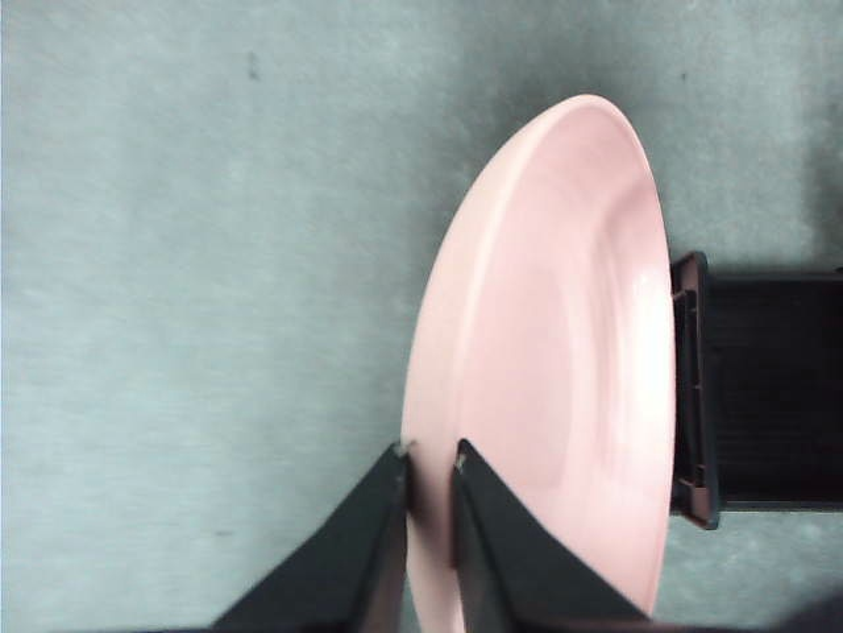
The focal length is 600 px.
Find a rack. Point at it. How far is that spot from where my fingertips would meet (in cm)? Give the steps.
Where the fingertips would meet: pixel (436, 461), depth ≈ 12.3 cm
Rack: pixel (771, 388), depth ≈ 29.2 cm
Ahead = object depth − fingertip depth = 29.2 − 12.3 = 16.9 cm
Right of the fingertips ≈ 16.4 cm
Down from the fingertips ≈ 0.5 cm
Straight-line distance = √(ahead² + right² + down²) = √(16.9² + 16.4² + 0.5²) = 23.6 cm
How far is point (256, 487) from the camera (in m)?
0.31
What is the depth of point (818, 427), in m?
0.29
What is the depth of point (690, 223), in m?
0.32
